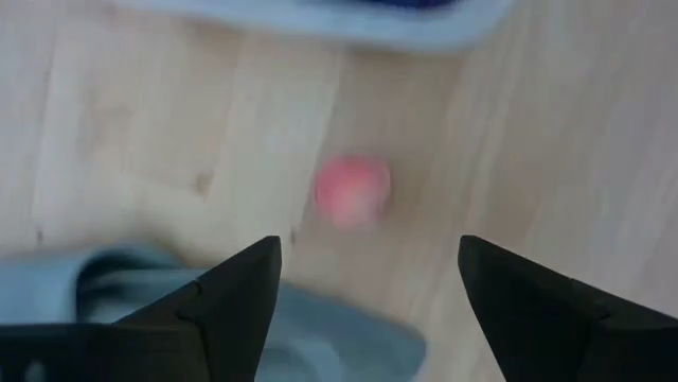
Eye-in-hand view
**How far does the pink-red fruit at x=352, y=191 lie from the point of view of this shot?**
0.139 m

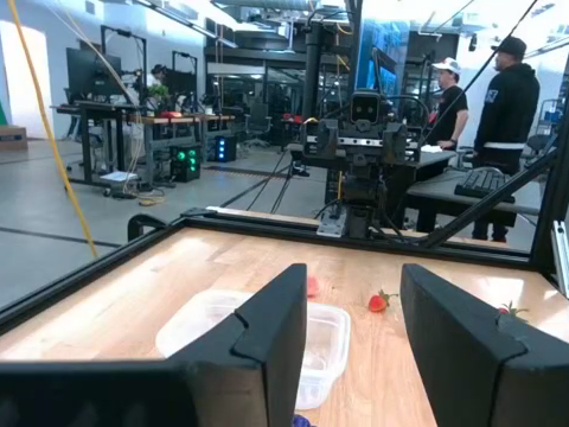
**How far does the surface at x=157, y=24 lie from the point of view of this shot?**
5.050 m

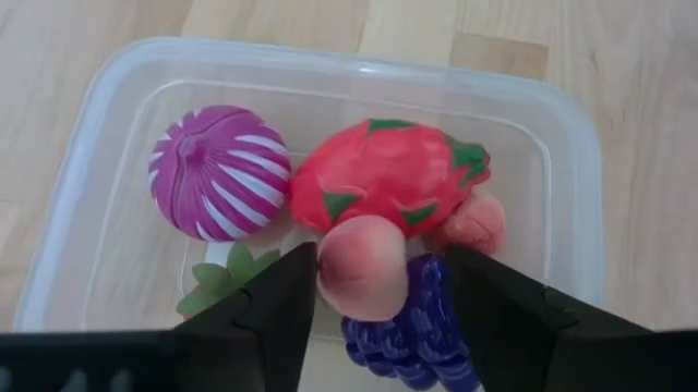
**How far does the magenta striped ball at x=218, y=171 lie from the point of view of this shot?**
0.124 m

